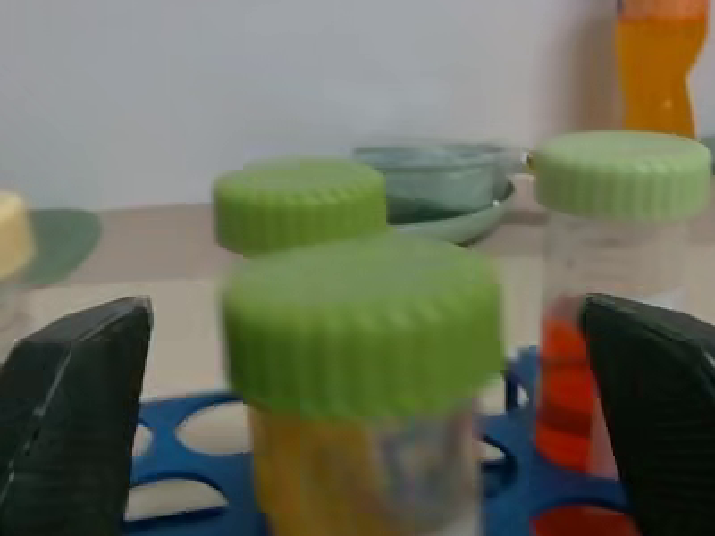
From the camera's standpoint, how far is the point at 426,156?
0.51 m

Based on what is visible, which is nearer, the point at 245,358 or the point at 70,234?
the point at 245,358

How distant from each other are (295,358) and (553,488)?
0.11m

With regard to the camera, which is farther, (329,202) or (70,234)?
(70,234)

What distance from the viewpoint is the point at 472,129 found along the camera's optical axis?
613 mm

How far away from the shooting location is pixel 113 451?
0.275ft

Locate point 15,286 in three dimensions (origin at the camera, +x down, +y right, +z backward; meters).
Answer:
(0.004, -0.068, -0.136)

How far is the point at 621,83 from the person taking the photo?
21.50 inches

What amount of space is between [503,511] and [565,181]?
71 millimetres

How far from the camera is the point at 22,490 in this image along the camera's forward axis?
0.06 metres

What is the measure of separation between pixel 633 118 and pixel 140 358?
0.52 m

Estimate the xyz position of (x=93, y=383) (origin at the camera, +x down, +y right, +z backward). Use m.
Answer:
(0.013, -0.029, -0.077)

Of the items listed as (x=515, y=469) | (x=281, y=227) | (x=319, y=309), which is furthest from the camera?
(x=515, y=469)

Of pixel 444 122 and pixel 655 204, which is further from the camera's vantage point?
pixel 444 122

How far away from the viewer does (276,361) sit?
7.3 centimetres

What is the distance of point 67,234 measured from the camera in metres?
0.53

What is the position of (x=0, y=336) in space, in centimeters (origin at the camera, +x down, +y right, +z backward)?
(1.4, -7.0, -13.4)

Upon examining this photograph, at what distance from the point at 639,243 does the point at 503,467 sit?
66 millimetres

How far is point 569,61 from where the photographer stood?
23.53 inches

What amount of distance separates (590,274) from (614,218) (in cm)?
1.4

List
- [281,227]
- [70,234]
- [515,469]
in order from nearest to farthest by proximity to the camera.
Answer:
[281,227] < [515,469] < [70,234]

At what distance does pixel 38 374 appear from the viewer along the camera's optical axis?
6.9cm
